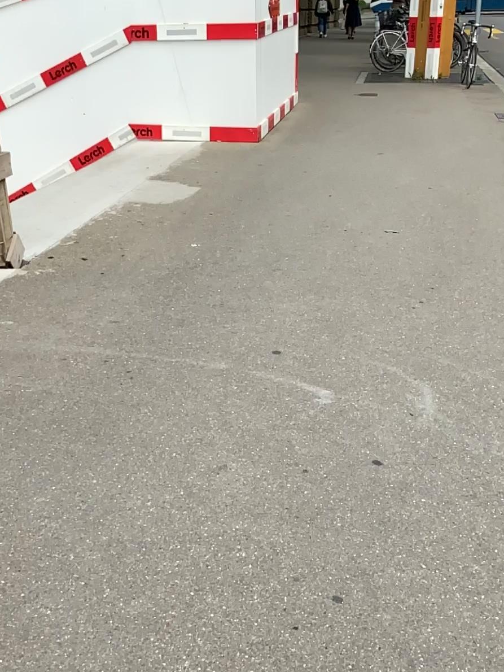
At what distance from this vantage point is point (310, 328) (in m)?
3.99

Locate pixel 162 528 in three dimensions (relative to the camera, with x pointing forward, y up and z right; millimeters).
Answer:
(2504, -541, -251)

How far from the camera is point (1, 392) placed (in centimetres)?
333

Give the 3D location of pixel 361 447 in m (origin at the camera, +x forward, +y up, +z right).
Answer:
(2.95, -0.37, 0.36)

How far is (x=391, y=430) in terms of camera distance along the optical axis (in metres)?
3.07

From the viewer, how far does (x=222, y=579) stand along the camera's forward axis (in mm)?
2284

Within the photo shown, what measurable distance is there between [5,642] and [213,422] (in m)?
1.24

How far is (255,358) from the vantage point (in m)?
3.66

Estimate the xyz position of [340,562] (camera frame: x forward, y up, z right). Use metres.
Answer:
(2.36, -0.60, 0.24)

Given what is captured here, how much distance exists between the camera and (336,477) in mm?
2774

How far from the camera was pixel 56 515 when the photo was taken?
2.55m

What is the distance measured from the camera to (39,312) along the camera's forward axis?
164 inches

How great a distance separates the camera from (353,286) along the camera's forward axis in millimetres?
4568
